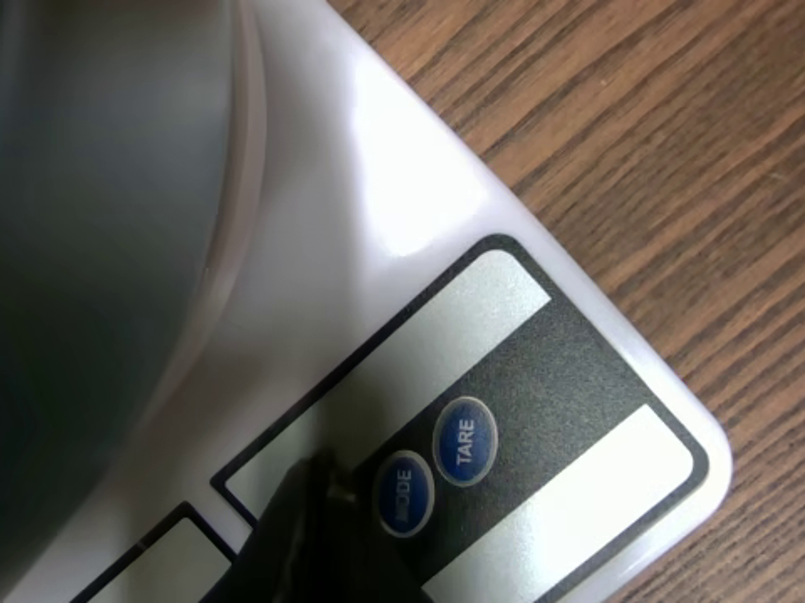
### Please estimate the real-world length of the TARE button at 465,432, taking its longest visible dimension. Answer in centimetres. Reply in plain English.
I'd say 1.6 cm.

### For a two-finger grasp, how wide is the TARE button at 465,432? Answer in centimetres. Reply in plain English.
Looks like 1.1 cm.

### What's the camera depth reading for the TARE button at 465,432? Answer in centimetres. Reply in plain English.
I'd say 9.4 cm.

